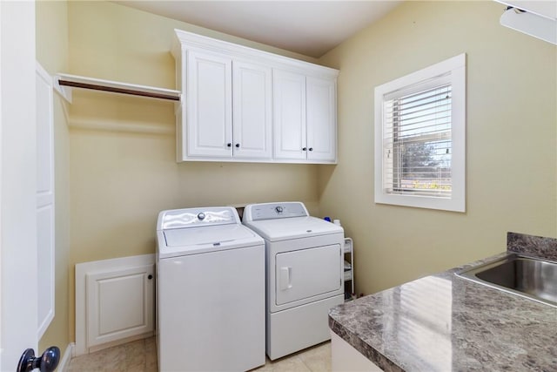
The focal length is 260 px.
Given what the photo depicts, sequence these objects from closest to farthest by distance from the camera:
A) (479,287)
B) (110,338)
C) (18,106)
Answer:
(18,106), (479,287), (110,338)

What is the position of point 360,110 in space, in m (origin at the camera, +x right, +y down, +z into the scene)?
(0.77, -0.71, 2.40)

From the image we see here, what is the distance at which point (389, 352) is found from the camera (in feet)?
2.08

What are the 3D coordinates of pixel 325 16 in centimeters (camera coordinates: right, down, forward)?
(40, -144, 218)

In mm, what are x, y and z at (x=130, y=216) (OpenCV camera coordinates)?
(-1232, 253, 2125)

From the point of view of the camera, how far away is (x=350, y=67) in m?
2.51

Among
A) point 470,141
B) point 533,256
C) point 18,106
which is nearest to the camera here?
point 18,106

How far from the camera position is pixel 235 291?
1717 millimetres

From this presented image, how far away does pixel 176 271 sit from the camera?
156cm

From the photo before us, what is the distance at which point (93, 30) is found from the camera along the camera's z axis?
6.53 ft

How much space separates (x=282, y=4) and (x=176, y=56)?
97cm

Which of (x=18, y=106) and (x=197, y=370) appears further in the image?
(x=197, y=370)

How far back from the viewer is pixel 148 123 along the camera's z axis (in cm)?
218

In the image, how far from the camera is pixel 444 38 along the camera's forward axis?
174cm

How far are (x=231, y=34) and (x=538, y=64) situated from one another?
2.31m

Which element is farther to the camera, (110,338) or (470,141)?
(110,338)

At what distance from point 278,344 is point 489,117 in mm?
2046

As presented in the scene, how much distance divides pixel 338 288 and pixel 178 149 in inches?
69.7

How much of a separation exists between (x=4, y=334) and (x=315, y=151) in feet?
7.63

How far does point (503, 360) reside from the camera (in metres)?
0.60

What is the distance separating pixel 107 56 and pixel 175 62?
0.51 metres

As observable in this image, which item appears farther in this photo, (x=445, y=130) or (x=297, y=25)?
(x=297, y=25)

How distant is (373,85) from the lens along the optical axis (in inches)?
88.9
